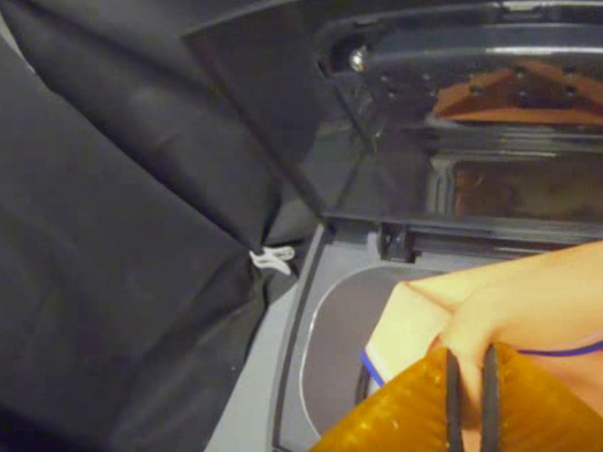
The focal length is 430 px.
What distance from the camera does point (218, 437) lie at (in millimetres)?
1177

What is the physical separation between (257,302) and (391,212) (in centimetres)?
101.4

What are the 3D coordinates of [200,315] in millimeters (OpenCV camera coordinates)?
(-305, 288, 1189)

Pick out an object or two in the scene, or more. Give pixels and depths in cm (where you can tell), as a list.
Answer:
- washer (304, 361): 31.9 cm
- orange cloth (545, 307)

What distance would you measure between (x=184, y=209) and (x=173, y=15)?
1.775ft

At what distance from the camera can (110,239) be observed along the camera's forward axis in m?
0.923

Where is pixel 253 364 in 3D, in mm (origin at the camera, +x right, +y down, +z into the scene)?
(-172, 451, 1202)

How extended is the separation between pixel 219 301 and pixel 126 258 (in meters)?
0.347

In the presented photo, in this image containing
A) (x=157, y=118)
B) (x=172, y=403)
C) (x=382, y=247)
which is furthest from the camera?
(x=172, y=403)

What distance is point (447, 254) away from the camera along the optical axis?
0.957 ft

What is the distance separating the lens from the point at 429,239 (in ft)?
0.973

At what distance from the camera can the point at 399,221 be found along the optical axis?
11.43 inches

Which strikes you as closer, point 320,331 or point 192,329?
point 320,331

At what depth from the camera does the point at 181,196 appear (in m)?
1.018

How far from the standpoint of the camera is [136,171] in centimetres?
89.3

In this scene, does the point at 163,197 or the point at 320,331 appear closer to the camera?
the point at 320,331

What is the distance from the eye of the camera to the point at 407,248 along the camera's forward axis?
11.93 inches

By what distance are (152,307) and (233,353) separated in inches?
12.34
